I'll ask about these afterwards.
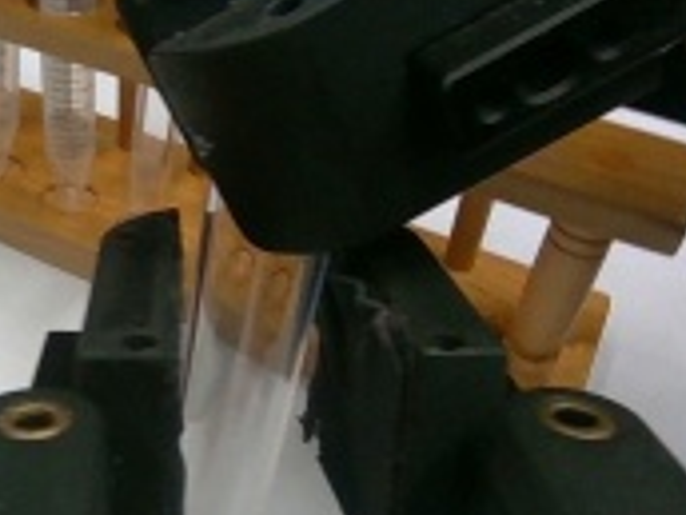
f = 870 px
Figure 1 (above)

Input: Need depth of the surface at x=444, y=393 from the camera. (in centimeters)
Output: Roughly 7.4 cm
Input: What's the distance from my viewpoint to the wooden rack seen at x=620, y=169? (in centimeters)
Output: Roughly 20.3 cm
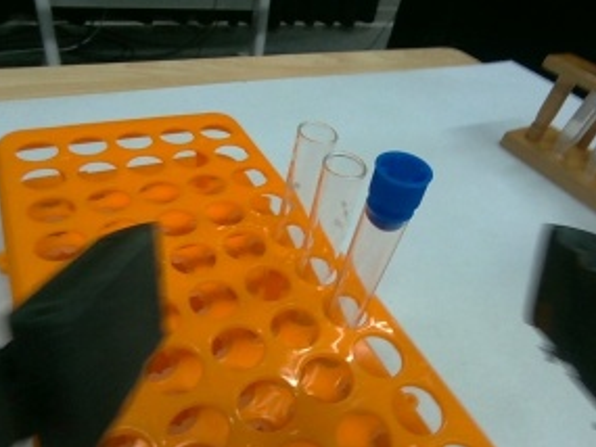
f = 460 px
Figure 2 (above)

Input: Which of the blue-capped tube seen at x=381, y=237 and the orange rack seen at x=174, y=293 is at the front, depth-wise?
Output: The blue-capped tube
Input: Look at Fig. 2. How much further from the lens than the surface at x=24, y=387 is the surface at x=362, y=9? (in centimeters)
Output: Roughly 245.8 cm
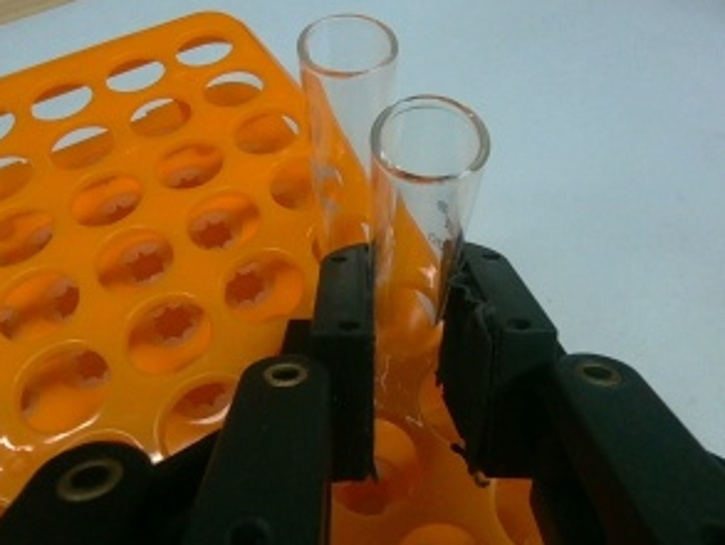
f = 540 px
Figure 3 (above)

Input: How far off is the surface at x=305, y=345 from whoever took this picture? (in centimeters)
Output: Roughly 8.5 cm
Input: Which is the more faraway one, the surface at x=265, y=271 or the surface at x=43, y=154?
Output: The surface at x=43, y=154
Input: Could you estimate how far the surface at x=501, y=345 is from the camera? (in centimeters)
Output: Roughly 7.3 cm
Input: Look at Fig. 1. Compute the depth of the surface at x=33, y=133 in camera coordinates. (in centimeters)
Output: Roughly 30.2 cm
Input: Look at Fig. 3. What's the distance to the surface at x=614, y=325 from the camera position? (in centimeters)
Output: Roughly 16.8 cm
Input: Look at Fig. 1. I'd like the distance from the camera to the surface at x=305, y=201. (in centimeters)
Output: Roughly 7.8 cm
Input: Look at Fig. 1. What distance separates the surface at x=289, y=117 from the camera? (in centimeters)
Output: Roughly 7.3 cm
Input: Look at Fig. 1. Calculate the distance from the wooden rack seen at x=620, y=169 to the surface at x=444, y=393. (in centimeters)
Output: Roughly 14.2 cm
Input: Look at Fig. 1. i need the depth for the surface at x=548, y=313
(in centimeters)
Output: Roughly 22.7 cm
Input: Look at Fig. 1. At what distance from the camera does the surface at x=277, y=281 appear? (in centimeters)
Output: Roughly 8.2 cm
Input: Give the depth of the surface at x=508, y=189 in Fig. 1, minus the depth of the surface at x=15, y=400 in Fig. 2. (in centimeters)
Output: 13.9 cm
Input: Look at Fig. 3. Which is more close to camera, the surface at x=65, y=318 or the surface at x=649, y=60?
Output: The surface at x=65, y=318
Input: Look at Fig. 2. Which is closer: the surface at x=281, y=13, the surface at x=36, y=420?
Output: The surface at x=36, y=420
